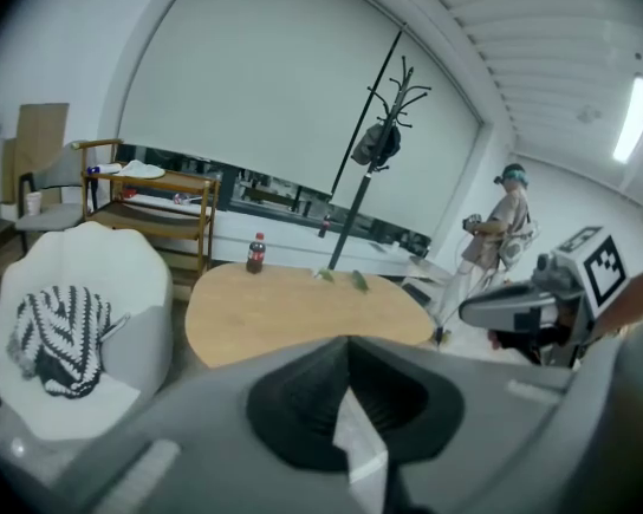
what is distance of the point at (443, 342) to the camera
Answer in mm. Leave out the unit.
1265
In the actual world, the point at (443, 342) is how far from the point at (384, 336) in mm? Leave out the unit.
1165
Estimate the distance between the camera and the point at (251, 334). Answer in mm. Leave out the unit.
445
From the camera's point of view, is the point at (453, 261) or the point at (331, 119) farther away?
point at (453, 261)
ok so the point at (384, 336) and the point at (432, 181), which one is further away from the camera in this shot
point at (432, 181)
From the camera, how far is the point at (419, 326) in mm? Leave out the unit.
693
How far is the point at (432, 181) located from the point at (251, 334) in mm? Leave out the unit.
2251
